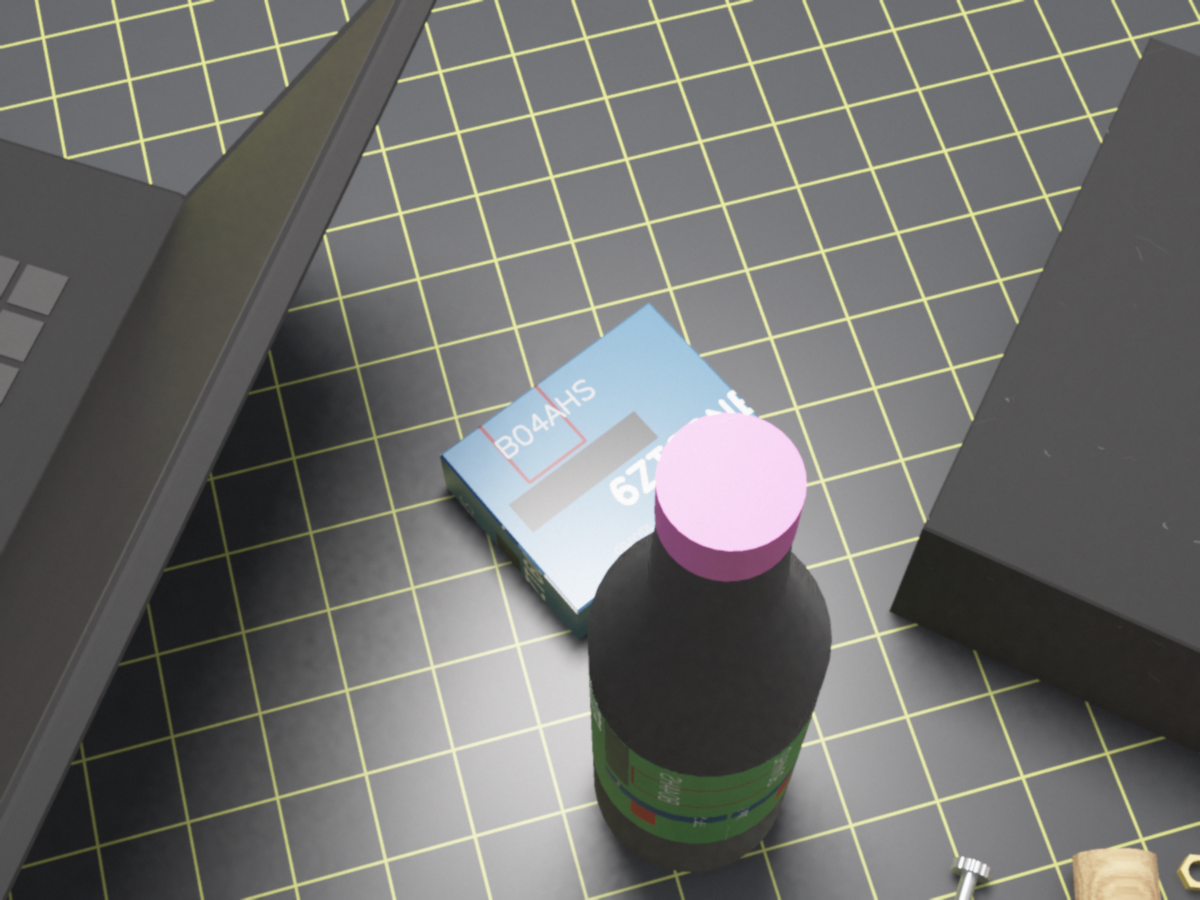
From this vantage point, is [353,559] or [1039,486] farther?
[353,559]

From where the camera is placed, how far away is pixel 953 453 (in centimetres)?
61.9

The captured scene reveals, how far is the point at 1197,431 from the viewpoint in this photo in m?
0.541

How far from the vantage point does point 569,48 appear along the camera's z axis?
691 millimetres

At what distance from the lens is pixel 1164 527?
0.529 metres

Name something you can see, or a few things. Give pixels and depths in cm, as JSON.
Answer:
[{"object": "box", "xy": [585, 457], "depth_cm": 59.1}]

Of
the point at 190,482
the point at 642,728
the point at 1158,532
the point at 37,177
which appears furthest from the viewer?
the point at 37,177

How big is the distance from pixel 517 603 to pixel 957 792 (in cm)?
15.2

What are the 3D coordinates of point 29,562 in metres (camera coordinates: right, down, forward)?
(-0.162, 0.032, 0.521)

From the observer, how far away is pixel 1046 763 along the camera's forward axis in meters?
0.575

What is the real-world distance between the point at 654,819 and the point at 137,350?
0.681 feet

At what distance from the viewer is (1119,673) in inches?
21.71

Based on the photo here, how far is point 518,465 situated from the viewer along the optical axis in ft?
1.934

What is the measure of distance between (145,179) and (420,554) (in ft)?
0.596

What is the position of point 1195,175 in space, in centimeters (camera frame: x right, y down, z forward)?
(18.8, -8.7, 57.9)

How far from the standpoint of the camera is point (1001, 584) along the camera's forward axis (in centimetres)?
53.7

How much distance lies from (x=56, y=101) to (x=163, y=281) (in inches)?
5.65

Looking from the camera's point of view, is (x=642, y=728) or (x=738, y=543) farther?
(x=642, y=728)
